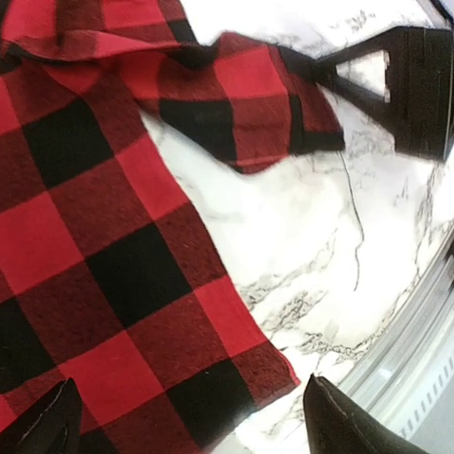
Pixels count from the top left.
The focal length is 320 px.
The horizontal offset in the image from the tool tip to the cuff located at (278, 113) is 50 millimeters right.
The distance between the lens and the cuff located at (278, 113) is 172 millimeters.
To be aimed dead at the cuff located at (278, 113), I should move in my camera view up.
